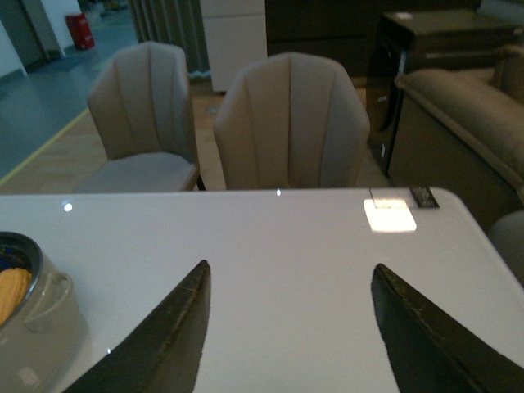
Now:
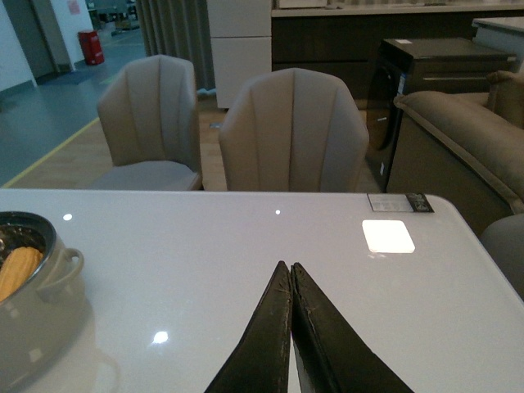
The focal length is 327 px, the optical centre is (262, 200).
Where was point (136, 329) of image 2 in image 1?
hidden
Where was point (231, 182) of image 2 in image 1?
[229, 176]
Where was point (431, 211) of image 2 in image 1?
[437, 206]
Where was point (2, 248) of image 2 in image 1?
out of view
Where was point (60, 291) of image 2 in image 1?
[50, 319]
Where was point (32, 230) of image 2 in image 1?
[18, 251]
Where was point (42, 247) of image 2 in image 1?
[31, 269]
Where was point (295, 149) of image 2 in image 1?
[294, 139]
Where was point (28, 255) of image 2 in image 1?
[16, 277]
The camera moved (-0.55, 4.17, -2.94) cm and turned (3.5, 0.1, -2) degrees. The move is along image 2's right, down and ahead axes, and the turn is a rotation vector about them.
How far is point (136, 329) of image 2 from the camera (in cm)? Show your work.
Match in image 1: hidden, so can't triangulate
Depth ≈ 48.3 cm
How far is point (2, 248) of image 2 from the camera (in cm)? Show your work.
Match in image 1: out of view, so can't triangulate
Depth ≈ 47.8 cm
